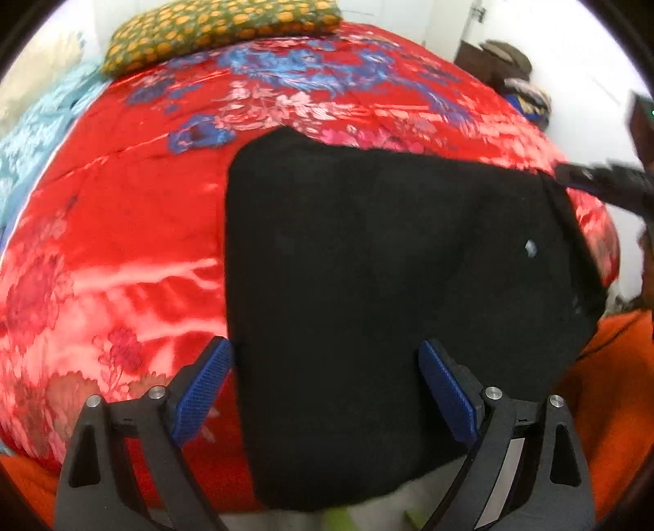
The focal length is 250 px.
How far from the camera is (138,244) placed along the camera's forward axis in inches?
6.95

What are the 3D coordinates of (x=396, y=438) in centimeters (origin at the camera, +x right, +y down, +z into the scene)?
(3.4, 7.9, 9.6)

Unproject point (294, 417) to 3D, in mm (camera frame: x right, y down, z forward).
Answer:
(-14, 68, 101)

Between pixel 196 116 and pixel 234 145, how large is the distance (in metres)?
0.130

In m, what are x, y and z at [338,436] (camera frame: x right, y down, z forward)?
(0.007, 0.076, 0.096)

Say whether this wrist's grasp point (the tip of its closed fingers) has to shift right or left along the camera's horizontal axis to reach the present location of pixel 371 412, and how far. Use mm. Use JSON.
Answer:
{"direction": "right", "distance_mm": 22}

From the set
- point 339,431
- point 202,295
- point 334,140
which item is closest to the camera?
point 339,431

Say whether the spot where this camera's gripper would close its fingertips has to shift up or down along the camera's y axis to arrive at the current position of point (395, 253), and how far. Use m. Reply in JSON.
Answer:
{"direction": "up", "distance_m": 0.044}

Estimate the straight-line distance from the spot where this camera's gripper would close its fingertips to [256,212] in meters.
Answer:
0.083

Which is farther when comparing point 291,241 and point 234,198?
point 234,198

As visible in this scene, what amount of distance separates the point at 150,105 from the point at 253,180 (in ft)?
1.335

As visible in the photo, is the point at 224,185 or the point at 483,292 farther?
the point at 224,185

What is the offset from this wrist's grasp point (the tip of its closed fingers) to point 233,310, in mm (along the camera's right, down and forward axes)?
(-51, -12, 4)

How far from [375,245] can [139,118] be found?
466 millimetres

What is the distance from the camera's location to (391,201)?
15.3cm

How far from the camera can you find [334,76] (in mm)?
375

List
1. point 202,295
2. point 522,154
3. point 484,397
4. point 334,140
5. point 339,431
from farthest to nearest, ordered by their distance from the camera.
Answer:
point 522,154
point 334,140
point 202,295
point 339,431
point 484,397

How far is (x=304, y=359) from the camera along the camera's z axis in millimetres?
112

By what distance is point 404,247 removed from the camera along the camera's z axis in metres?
0.140

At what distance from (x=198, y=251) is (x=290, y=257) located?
0.091m

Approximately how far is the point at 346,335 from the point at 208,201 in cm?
17.2

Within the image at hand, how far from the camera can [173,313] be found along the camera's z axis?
149 mm

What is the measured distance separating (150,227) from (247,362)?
0.529ft

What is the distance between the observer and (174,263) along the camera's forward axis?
6.71 inches

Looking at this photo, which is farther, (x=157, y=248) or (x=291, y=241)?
(x=157, y=248)

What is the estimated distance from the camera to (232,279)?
0.465 feet

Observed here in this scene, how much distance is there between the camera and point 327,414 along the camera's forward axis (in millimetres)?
101
